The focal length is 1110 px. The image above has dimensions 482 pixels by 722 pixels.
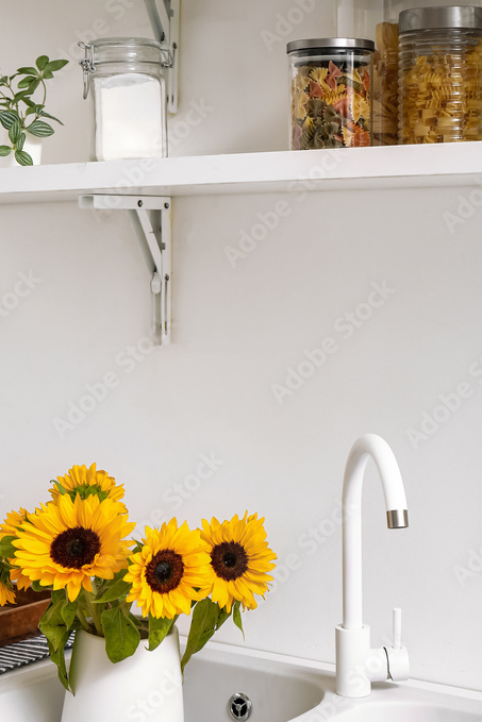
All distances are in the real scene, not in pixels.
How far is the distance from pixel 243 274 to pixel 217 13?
377 millimetres

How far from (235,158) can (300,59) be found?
139 mm

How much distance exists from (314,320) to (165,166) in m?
0.34

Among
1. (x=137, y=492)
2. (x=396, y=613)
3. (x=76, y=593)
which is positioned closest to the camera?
(x=76, y=593)

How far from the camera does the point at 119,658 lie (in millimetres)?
1249

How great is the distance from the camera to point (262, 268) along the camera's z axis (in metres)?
1.58

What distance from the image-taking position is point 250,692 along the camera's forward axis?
1.48 meters

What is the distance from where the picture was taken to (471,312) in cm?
142

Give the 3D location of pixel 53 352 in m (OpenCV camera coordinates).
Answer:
(-0.30, -0.01, 1.79)

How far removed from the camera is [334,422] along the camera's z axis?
1532 millimetres

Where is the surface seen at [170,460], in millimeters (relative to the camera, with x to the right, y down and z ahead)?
(-107, 153, 1682)

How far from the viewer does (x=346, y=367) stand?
4.99ft

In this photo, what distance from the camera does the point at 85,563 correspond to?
1.22 meters

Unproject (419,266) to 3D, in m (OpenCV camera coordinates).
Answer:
(0.23, -0.12, 1.46)

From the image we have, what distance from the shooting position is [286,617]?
1572 mm

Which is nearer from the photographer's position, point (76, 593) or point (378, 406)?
point (76, 593)

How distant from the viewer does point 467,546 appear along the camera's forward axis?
4.70 ft

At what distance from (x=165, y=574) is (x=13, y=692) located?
34 centimetres

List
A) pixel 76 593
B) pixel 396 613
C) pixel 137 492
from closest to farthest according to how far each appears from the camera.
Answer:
pixel 76 593 → pixel 396 613 → pixel 137 492

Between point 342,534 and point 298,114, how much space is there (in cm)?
53

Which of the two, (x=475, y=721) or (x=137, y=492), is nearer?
(x=475, y=721)

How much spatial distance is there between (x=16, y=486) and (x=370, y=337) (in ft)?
2.27

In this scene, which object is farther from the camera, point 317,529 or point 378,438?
point 317,529
